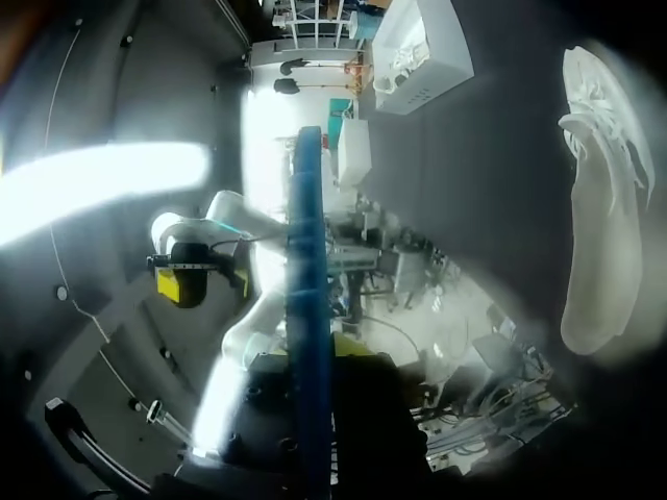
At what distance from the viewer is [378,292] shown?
2.265 meters

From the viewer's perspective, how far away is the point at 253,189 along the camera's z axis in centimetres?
419.0

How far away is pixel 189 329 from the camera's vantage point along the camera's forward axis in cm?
292.1

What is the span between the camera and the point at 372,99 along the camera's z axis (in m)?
0.917

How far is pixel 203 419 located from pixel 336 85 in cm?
631.9

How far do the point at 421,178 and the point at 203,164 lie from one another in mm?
3936

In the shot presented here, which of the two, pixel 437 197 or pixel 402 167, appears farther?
pixel 402 167

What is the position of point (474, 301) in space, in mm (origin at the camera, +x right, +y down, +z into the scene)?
(1014, 333, 1225)

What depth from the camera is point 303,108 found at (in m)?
3.813

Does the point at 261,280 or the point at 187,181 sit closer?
the point at 187,181

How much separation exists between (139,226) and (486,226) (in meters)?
3.054

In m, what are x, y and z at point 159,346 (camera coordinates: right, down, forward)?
(-2.247, 1.268, 2.151)

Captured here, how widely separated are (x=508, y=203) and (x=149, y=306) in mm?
3250

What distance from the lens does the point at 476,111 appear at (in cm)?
26.7

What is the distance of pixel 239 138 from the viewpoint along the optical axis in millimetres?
3844

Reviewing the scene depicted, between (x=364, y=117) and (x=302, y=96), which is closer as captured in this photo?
(x=364, y=117)

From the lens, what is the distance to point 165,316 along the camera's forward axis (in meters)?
2.393
